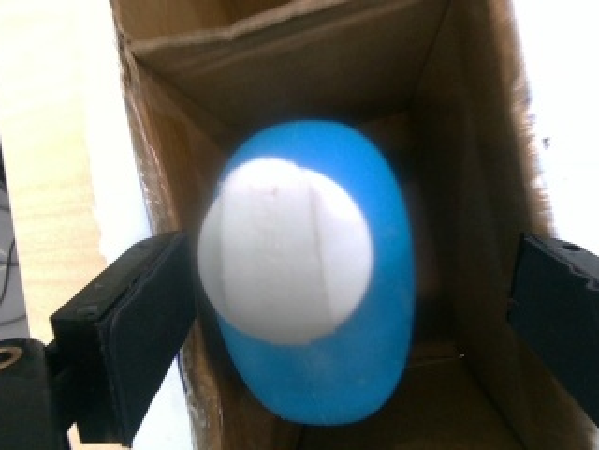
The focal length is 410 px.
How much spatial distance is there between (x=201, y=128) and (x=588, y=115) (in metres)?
0.23

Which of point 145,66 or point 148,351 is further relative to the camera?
point 145,66

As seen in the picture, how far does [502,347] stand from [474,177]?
0.06 meters

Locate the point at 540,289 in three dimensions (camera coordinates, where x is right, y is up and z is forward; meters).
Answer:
(0.049, -0.013, 0.080)

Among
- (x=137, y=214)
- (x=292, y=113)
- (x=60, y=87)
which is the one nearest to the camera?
(x=292, y=113)

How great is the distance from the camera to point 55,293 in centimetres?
31.6

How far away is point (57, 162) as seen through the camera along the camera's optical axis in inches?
12.47

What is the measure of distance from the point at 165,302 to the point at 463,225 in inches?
5.08

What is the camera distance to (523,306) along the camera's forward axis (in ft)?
0.28

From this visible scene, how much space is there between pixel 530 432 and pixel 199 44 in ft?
0.52

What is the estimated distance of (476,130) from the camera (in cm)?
12.6

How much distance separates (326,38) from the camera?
124 millimetres

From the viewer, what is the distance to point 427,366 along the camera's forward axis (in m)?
0.24

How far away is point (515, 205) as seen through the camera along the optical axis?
0.347 ft

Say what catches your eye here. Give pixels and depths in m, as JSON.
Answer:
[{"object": "box", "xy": [476, 141], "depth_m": 0.128}]

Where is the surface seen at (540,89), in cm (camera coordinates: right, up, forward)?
(15.0, 8.4, 24.7)

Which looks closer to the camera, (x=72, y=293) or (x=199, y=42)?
(x=199, y=42)

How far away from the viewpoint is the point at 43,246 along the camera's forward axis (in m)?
0.32
